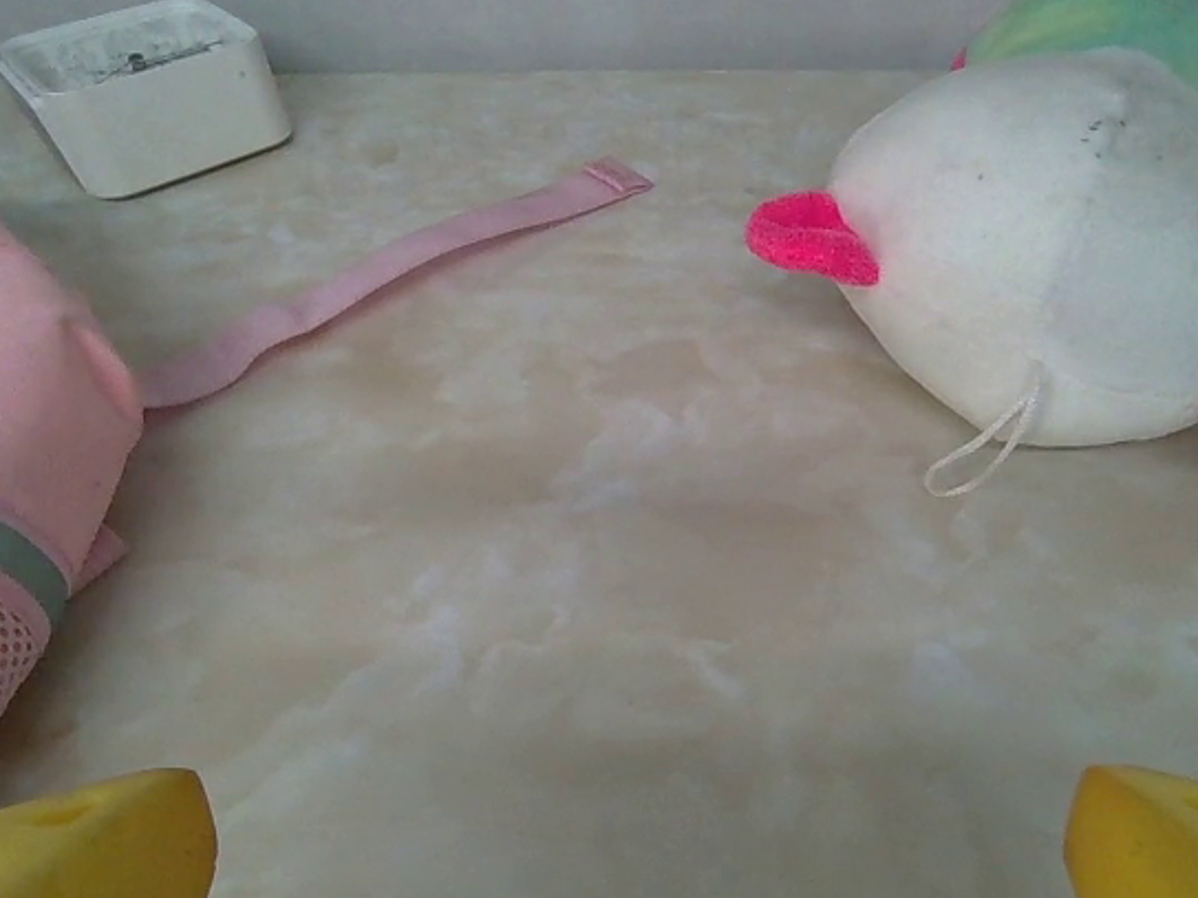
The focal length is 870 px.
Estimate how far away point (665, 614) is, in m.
0.205
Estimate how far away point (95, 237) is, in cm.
32.1
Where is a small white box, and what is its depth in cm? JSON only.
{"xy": [146, 91], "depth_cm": 32.8}
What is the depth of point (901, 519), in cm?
22.2
